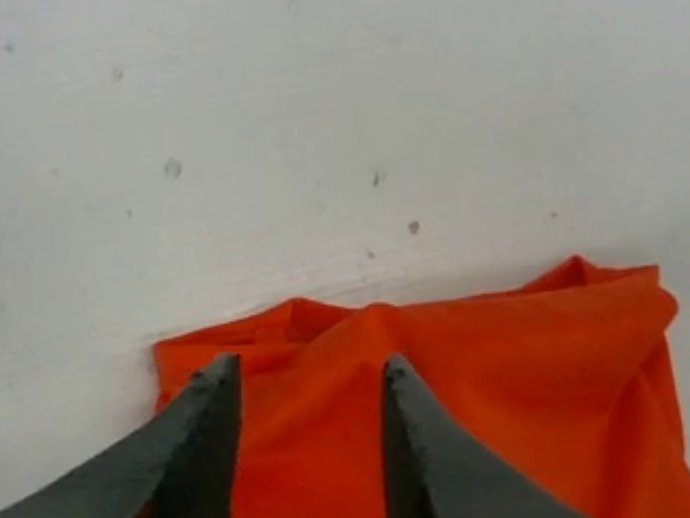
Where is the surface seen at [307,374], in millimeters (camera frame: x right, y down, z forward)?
(-13, 41, 298)

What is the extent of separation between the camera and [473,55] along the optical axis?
0.393 meters

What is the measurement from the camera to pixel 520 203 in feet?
1.269

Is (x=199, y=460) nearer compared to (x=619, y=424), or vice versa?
(x=199, y=460)

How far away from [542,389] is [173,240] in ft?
0.515

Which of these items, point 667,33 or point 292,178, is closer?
point 292,178

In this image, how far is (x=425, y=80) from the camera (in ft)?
1.258

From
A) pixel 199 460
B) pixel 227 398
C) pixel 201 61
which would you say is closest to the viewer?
pixel 199 460

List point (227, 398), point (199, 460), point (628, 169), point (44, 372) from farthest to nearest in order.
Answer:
point (628, 169)
point (44, 372)
point (227, 398)
point (199, 460)

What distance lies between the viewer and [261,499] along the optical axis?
11.74 inches

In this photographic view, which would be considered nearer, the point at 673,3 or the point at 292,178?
the point at 292,178

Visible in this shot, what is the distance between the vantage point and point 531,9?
40.7 cm

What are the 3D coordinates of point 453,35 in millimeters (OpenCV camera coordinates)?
(51, -104, 392)

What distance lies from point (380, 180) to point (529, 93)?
3.49 inches

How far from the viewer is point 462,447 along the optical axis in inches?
4.12

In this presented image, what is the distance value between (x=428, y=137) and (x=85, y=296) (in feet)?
0.536

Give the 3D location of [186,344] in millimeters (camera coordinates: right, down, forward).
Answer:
(-59, 32, 312)

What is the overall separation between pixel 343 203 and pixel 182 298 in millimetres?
80

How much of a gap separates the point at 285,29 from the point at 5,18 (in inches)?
4.51

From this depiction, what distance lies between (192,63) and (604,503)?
9.58 inches

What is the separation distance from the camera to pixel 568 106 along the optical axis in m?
0.404

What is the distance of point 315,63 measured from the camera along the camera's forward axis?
37.0cm

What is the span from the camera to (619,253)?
397 mm
